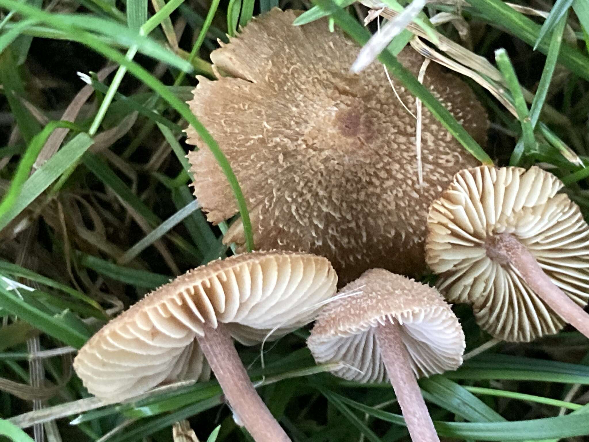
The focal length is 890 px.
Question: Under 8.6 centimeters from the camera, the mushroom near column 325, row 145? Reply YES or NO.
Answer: NO.

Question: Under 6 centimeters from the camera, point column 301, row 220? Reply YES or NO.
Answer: NO.

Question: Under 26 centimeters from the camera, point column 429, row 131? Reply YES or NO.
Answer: YES.

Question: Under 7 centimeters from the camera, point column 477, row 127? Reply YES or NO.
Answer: NO.

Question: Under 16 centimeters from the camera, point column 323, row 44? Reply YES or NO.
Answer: YES.

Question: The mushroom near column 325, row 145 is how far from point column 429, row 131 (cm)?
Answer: 1.5 centimeters.

